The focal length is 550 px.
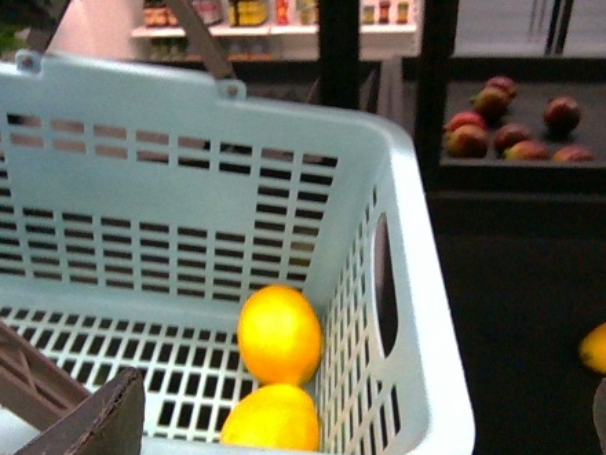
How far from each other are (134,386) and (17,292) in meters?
0.43

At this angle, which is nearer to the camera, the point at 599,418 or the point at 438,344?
the point at 599,418

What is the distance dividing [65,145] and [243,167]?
0.18m

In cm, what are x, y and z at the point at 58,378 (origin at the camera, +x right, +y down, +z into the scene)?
(-7.2, 4.5, 16.2)

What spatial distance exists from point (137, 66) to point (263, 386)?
238 millimetres

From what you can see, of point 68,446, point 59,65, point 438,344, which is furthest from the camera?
point 59,65

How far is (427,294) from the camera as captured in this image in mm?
259

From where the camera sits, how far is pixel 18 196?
42.8 centimetres

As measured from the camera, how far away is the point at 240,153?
450 mm

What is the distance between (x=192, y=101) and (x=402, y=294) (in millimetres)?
209

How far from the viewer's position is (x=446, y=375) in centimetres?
21.6

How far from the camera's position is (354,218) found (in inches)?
16.15

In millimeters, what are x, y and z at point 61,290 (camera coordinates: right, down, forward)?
(-204, 54, 468)

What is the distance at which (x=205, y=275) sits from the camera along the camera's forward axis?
45.9 cm

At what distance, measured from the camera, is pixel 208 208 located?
1.399 feet

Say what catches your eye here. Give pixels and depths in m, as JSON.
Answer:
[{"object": "basket", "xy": [413, 346], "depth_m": 0.236}]

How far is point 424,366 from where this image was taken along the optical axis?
219 millimetres

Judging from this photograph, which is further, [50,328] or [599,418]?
[50,328]
